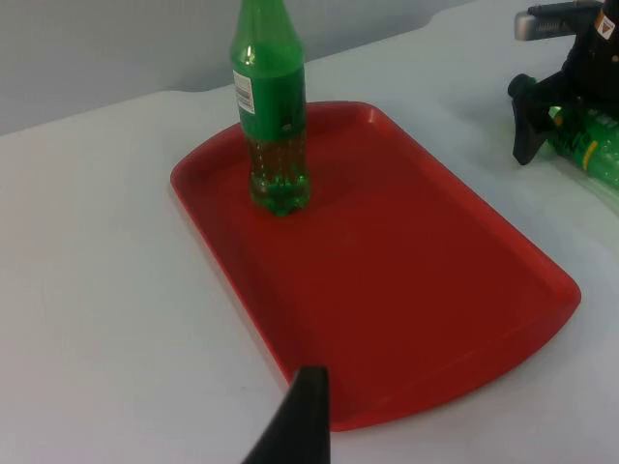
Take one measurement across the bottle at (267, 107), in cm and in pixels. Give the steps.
Real size ≈ 5.6 cm
Endpoints: (239, 109), (304, 105)
Size in pixels = √((304 - 239)² + (109 - 105)²) = 65 px
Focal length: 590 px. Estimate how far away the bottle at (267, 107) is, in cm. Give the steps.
Distance from the camera = focal length · real size / size in pixels = 590 · 5.6 / 65 = 50.8 cm
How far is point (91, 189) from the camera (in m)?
0.629
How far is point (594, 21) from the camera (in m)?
0.563
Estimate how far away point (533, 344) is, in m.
0.474
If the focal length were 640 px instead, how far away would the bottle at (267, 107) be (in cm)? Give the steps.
Distance from the camera = focal length · real size / size in pixels = 640 · 5.6 / 65 = 55.1 cm
